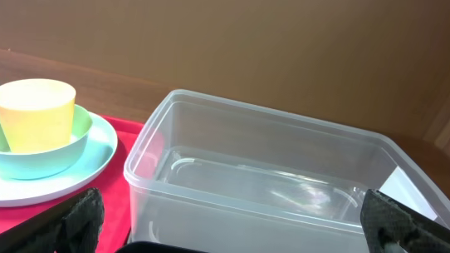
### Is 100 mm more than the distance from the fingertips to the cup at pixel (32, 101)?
No

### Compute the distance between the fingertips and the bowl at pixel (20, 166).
About 284 mm

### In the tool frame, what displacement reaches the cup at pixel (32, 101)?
211 mm to the left / 45 mm down / 182 mm forward

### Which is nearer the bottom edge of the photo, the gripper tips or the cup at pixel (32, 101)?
The gripper tips

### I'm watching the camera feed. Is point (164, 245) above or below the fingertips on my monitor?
Below

